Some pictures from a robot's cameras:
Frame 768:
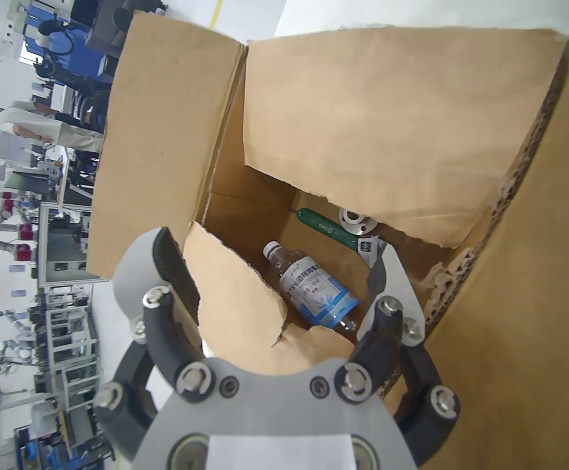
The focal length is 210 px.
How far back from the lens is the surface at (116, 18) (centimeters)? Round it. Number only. 203
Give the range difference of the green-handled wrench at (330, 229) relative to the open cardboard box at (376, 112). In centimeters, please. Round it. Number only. 17
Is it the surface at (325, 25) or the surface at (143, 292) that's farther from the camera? surface at (325, 25)
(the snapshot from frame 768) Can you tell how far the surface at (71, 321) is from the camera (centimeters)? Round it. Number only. 366
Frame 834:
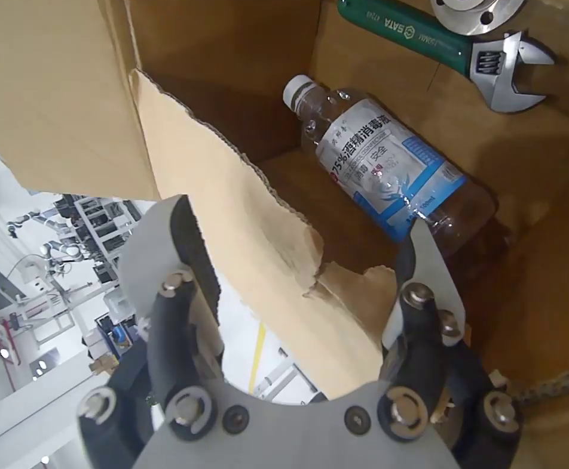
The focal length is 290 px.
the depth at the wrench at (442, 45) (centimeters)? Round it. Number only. 16
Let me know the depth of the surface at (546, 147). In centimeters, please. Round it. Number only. 15
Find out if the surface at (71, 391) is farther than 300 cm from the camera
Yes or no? yes
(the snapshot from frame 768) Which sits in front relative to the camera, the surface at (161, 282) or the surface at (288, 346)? surface at (161, 282)
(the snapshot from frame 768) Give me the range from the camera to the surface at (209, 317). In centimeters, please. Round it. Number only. 23
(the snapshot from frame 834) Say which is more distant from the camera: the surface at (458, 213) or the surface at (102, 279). surface at (102, 279)
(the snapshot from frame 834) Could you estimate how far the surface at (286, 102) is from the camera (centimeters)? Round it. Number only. 25
